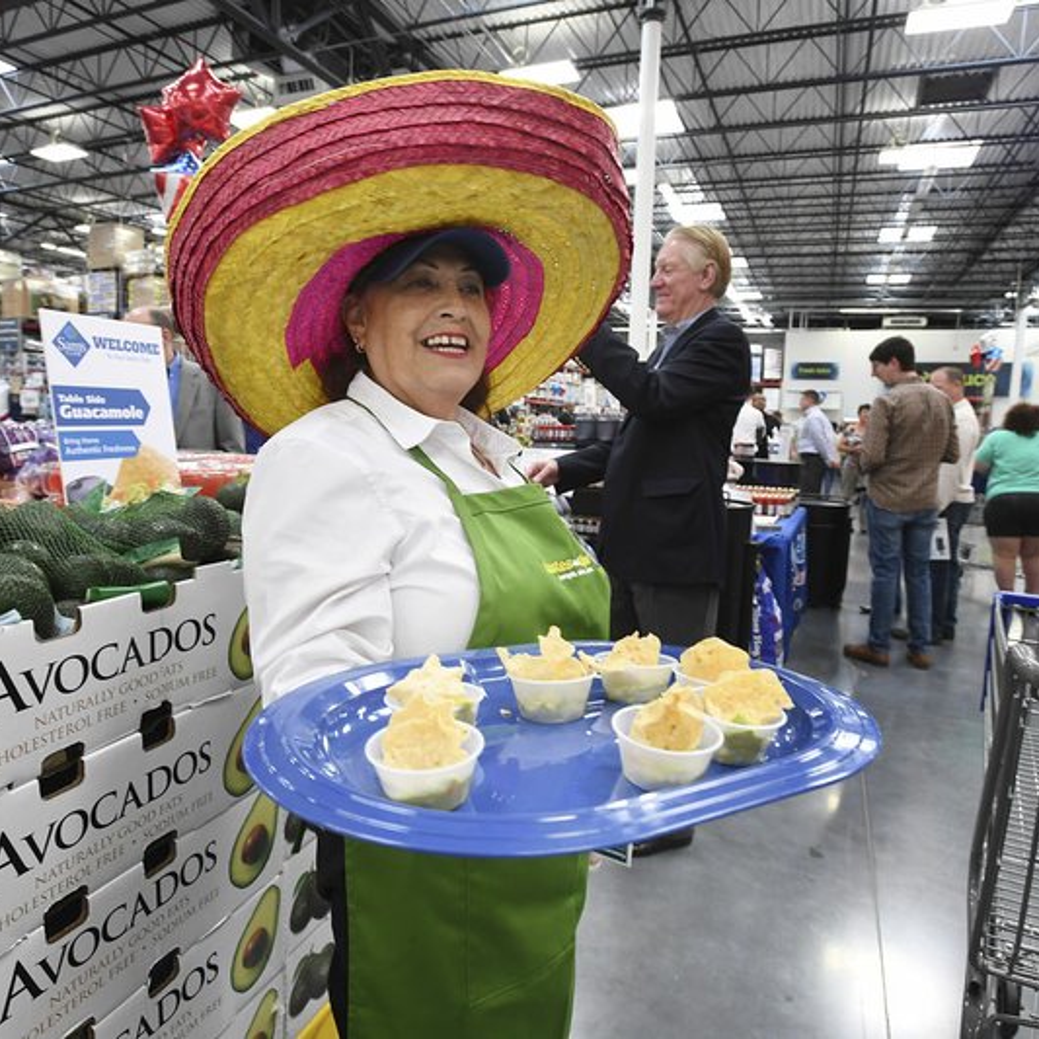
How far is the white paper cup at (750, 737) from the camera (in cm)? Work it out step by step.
Opposite edges: (713, 719), (787, 719)
Actual size: about 9.3 cm
Apparent size = 787 - 713 = 74 px
Focal length: about 780 px
Depth = focal length * actual size / apparent size = 780 * 9.3 / 74 = 98.0 cm
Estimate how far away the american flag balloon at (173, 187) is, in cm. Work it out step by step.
Opposite edges: (197, 155), (161, 211)
Actual size: about 20.8 cm
Apparent size = sqrt((197 - 161)^2 + (211 - 155)^2) = 67 px
Depth = focal length * actual size / apparent size = 780 * 20.8 / 67 = 242.1 cm
